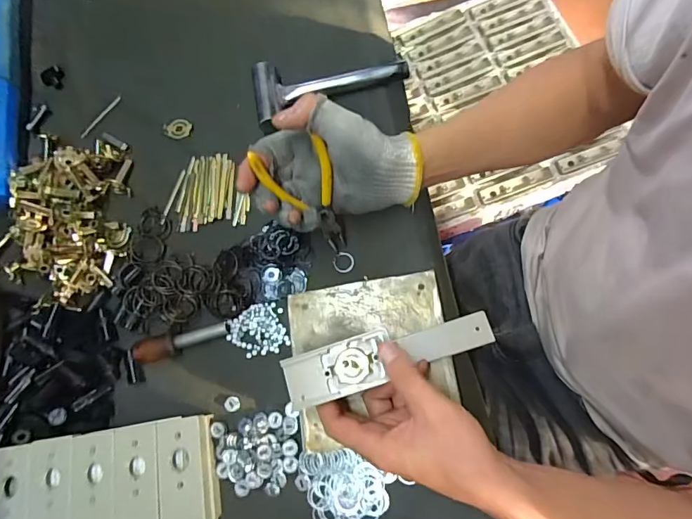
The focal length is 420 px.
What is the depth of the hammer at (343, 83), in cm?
48.7
